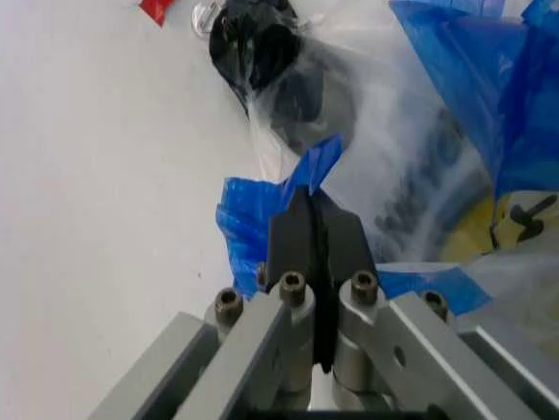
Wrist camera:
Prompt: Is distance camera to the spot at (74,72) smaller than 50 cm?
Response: yes

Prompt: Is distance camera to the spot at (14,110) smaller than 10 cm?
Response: no

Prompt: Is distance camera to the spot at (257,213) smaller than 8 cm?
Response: no

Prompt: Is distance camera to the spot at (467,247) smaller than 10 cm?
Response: no

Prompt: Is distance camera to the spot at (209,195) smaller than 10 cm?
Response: no

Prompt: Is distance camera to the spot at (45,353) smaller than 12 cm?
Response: no

